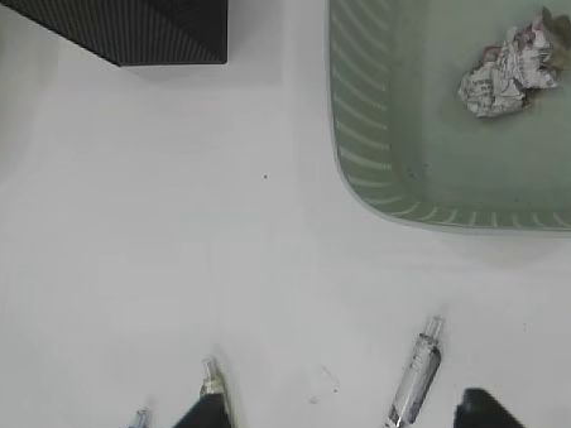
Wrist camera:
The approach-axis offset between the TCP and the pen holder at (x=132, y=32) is 0.232 metres.
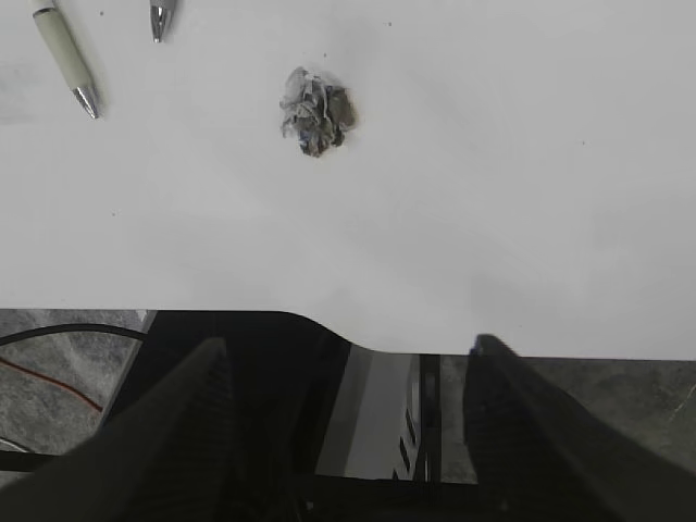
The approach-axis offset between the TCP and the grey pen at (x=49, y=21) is 0.191 metres.
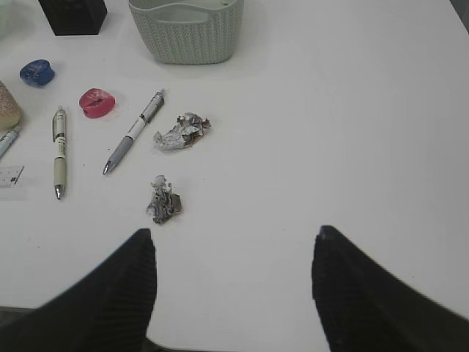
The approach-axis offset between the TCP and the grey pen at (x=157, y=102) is 0.368 metres.
